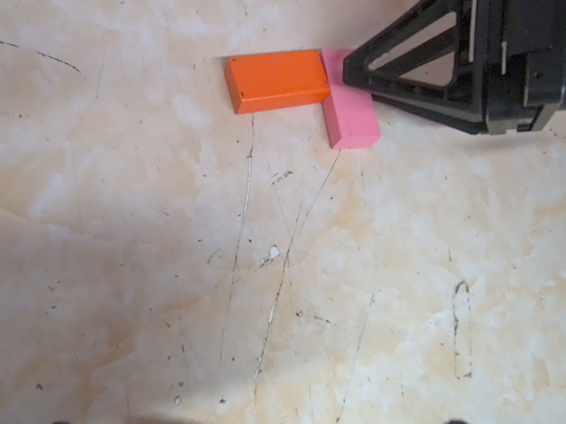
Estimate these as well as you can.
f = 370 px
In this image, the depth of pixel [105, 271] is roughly 18.2 cm.
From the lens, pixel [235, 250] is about 20.7 cm away.
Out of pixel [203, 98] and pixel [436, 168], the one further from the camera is pixel [436, 168].
